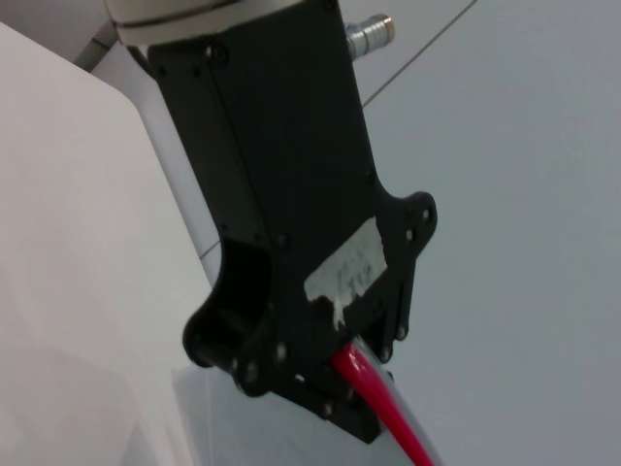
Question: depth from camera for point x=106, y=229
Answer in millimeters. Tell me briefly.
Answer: In camera coordinates, point x=106, y=229 has a depth of 397 millimeters.

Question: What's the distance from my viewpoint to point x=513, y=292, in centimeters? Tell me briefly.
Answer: From the lens, point x=513, y=292 is about 37.1 centimeters away.

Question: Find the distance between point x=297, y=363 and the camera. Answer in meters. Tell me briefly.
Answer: The depth of point x=297, y=363 is 0.103 meters.

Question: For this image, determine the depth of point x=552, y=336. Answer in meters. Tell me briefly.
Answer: The range from the camera to point x=552, y=336 is 0.352 meters.

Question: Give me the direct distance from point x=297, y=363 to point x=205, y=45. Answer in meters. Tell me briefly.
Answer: A straight line from point x=297, y=363 to point x=205, y=45 would be 0.055 meters long.

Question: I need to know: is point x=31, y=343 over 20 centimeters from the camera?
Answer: Yes.

